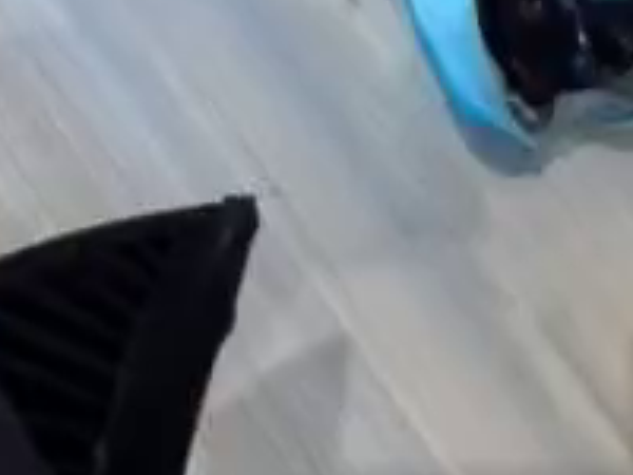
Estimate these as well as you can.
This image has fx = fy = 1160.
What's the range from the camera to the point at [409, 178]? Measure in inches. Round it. Depth: 16 inches.
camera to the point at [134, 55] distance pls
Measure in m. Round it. Somewhere near 0.42 meters.
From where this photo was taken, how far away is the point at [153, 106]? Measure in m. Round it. About 0.42 meters.
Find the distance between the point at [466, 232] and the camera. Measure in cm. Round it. Approximately 41 centimeters.
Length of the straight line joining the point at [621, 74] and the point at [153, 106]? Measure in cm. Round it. About 17 centimeters, straight-line.
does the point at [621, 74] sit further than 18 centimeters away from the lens yes
